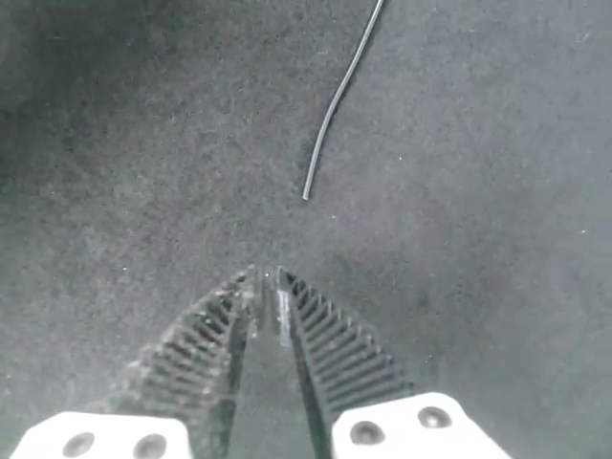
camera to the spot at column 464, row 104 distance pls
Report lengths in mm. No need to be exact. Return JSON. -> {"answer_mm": 212}
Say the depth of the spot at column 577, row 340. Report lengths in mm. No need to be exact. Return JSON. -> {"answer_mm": 238}
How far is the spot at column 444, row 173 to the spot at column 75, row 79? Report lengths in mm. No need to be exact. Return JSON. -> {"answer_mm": 167}
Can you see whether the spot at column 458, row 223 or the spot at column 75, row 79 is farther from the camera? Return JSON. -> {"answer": "spot at column 458, row 223"}
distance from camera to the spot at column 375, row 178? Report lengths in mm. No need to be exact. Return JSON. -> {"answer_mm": 204}
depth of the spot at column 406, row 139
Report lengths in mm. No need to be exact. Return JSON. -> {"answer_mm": 207}
